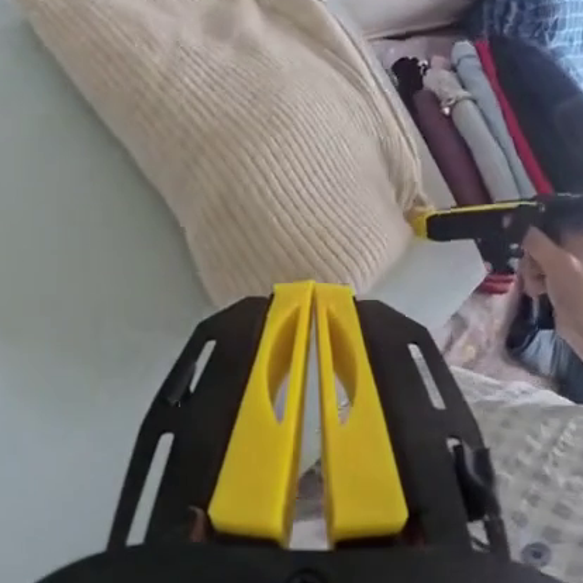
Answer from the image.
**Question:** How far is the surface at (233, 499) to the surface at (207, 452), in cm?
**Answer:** 1.1 centimetres.

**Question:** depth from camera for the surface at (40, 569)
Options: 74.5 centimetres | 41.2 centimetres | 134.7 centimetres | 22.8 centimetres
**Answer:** 22.8 centimetres

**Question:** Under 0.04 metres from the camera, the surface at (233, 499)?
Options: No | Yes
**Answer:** No

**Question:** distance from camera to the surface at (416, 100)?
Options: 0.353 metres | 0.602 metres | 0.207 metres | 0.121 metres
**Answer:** 0.602 metres

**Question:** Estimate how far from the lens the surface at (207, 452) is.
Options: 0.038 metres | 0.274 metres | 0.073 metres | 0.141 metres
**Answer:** 0.073 metres

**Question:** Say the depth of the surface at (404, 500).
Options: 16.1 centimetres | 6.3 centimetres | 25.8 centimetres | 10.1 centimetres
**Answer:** 6.3 centimetres

